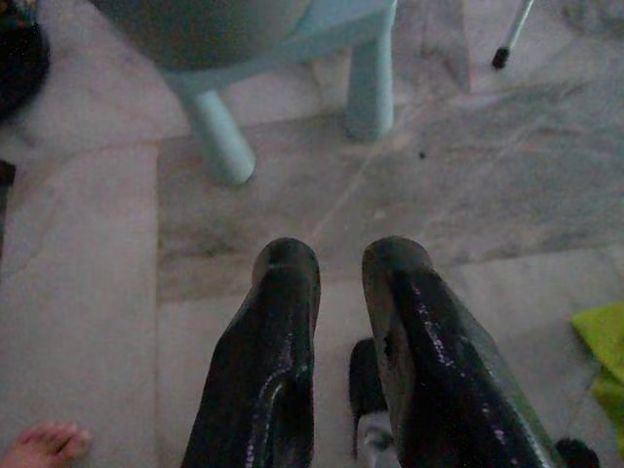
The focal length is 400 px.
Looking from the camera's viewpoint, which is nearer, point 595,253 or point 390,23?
point 390,23

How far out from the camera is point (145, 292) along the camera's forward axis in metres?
0.709

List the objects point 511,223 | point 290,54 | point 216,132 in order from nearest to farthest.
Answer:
point 290,54 → point 216,132 → point 511,223

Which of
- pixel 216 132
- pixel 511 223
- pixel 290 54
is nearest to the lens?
pixel 290 54

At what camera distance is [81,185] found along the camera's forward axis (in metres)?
0.772

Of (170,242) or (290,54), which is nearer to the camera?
(290,54)

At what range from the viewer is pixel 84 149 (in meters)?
0.796

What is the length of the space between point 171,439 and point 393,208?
21.39 inches

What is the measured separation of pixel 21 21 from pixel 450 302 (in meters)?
1.118

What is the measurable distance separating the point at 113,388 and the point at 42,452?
12.3 cm

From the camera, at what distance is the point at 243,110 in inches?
30.47

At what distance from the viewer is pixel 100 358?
68.7 cm

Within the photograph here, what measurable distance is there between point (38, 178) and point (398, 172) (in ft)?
2.326

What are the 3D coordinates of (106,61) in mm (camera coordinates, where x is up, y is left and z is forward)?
(372, 448, 845)

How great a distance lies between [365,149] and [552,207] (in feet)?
1.142

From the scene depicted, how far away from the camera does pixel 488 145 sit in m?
0.730

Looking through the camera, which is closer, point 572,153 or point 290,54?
point 290,54

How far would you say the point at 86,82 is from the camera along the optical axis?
83.9cm

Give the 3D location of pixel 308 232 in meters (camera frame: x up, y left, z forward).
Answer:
(0.004, 0.012, 0.712)

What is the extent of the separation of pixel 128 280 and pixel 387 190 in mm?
498

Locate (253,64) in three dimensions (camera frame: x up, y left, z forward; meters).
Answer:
(0.195, 0.071, 0.452)

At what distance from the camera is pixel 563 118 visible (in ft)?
2.416

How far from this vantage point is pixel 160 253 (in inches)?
28.46
